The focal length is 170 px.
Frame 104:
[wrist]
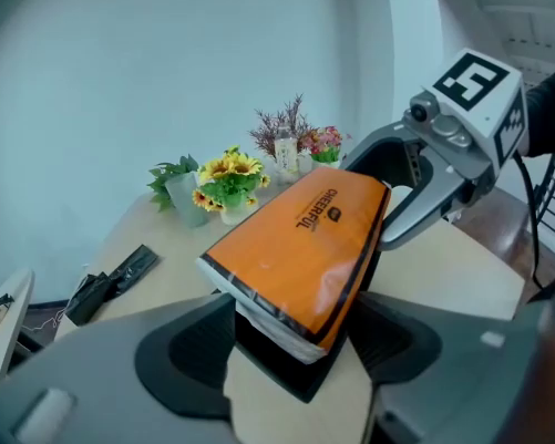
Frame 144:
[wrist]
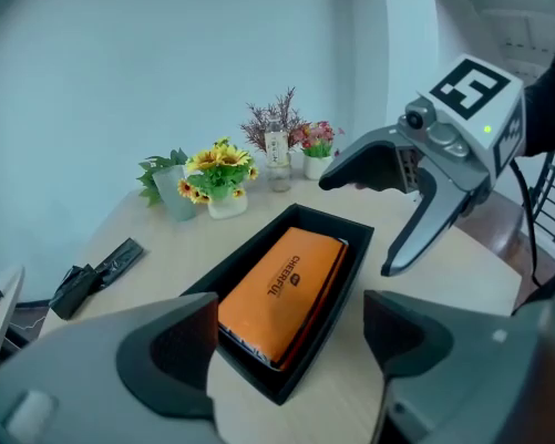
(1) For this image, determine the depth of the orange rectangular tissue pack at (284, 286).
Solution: About 162 mm from the camera.
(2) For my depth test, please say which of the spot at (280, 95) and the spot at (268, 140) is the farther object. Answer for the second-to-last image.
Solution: The spot at (280, 95) sits farther back.
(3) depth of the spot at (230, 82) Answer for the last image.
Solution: Close to 639 mm.
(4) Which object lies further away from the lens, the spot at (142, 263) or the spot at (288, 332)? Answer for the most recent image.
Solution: The spot at (142, 263) is deeper.
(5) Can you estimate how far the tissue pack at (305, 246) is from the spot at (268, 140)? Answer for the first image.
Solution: Close to 476 mm.
